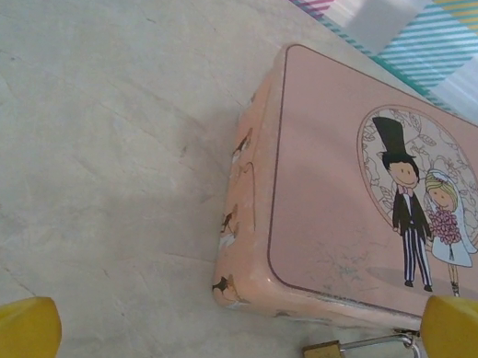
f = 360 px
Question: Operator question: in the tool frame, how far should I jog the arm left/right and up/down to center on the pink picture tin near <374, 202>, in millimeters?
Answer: Move the gripper 85 mm right and 39 mm down.

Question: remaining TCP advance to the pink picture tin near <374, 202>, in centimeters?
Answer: Looks like 12.9 cm.

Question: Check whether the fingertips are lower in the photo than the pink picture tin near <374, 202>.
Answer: Yes.

